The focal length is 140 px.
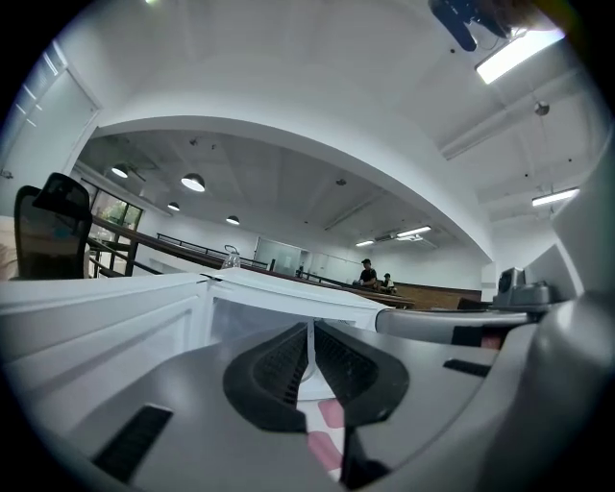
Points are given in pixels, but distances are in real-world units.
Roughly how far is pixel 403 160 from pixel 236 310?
2056mm

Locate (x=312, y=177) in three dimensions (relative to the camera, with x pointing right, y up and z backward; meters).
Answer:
(0.090, 1.666, -3.147)

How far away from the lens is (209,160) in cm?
281.1

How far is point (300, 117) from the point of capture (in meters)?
1.091

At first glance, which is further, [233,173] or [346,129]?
[233,173]

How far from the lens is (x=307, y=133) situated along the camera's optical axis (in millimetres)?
1086

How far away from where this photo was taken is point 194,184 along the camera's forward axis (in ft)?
7.304

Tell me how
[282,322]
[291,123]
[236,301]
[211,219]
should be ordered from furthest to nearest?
[211,219], [291,123], [282,322], [236,301]

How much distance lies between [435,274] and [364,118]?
452.0 cm

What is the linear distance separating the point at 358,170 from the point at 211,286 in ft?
5.098

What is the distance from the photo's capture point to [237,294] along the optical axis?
0.703ft

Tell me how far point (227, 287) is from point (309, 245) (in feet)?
15.915

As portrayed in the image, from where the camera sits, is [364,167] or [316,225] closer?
[364,167]

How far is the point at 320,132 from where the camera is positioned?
1122mm

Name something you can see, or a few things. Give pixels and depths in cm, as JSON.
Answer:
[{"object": "microwave", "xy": [288, 293], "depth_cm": 23.6}]

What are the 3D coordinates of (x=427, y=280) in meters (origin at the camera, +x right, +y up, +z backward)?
(3.630, -0.944, -3.703)

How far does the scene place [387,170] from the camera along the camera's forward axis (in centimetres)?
127.4

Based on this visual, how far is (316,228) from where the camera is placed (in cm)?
515.9
